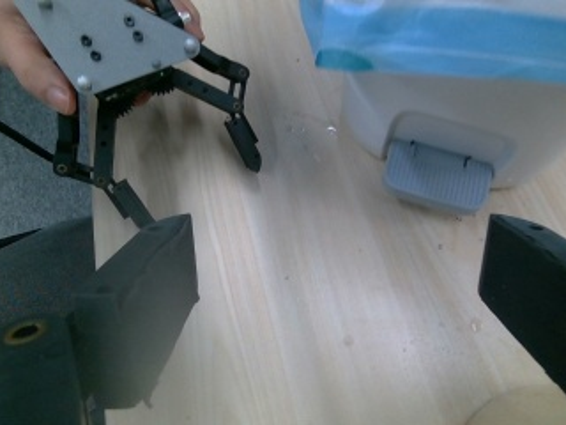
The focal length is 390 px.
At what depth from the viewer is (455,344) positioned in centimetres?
23.1

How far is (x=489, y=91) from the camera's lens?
18.5 centimetres

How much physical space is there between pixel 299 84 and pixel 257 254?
0.15 meters

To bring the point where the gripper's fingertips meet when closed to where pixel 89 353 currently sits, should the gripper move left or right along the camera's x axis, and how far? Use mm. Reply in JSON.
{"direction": "left", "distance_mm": 48}

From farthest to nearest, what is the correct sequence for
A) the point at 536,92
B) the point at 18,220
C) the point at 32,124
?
the point at 32,124 → the point at 18,220 → the point at 536,92

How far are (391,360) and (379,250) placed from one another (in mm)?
71

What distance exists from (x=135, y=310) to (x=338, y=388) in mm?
189

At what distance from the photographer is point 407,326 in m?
0.24

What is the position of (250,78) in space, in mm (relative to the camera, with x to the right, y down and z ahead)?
(-28, -115, 333)

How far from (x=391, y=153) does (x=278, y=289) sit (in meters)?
0.12

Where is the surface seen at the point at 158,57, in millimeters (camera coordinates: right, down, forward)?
(-62, -77, 194)

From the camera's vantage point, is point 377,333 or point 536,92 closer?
point 536,92

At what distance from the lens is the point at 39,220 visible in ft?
3.39

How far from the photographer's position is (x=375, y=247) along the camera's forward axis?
261mm

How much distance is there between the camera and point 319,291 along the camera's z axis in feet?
0.83

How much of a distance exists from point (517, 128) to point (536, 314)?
0.533 feet

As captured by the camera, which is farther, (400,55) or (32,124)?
(32,124)

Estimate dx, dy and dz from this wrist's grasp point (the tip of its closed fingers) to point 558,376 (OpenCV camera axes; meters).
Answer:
(0.039, 0.026, -0.040)

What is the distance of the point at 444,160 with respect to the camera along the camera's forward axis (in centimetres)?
25.2

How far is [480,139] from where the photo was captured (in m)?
0.23

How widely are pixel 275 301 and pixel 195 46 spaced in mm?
157

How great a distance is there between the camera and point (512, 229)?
0.279 ft

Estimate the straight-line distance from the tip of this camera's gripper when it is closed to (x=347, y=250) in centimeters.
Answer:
15.5

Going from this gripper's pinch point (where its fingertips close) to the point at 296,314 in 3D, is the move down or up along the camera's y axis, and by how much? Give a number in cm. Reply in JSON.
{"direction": "down", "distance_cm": 5.9}

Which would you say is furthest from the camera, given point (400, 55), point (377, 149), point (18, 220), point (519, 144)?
point (18, 220)

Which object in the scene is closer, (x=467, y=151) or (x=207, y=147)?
(x=467, y=151)

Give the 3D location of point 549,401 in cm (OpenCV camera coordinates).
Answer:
(15.4, 10.9, 21.3)
